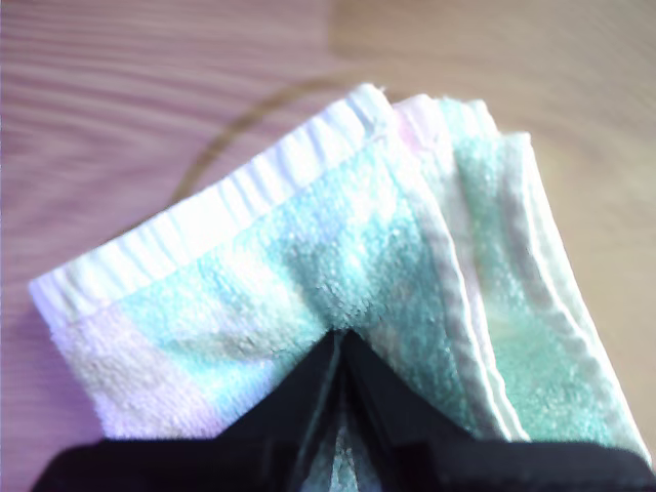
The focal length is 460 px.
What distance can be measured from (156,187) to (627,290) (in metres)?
0.143

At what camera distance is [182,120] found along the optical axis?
13.3 centimetres

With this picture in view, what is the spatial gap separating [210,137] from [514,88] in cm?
8.8

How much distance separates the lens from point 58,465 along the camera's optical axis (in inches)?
2.13

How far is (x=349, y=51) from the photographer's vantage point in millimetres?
131

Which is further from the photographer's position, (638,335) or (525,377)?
(638,335)

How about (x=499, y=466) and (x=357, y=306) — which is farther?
(x=357, y=306)

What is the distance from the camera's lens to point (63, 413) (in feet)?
0.474

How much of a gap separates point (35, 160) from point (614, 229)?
0.558ft

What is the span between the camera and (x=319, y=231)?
0.123m

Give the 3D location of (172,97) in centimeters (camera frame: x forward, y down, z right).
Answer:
(13.3, -4.3, -4.6)

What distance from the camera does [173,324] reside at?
124 mm

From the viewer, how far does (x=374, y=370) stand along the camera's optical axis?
104 mm

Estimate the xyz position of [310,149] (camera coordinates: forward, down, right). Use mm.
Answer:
(126, -27, -7)

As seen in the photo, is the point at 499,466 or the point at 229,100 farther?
the point at 229,100

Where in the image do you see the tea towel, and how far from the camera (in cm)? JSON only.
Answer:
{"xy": [338, 268], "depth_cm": 12.1}

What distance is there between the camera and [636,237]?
138mm

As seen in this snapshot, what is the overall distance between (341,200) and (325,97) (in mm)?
32
